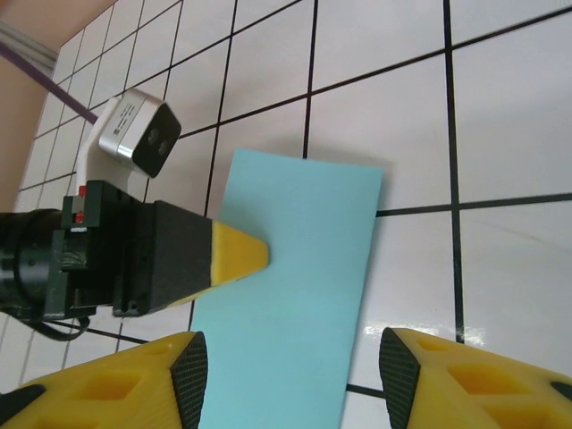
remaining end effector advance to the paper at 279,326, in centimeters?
9.9

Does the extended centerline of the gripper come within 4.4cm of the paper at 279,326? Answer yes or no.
No.

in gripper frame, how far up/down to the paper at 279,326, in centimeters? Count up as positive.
-8.6

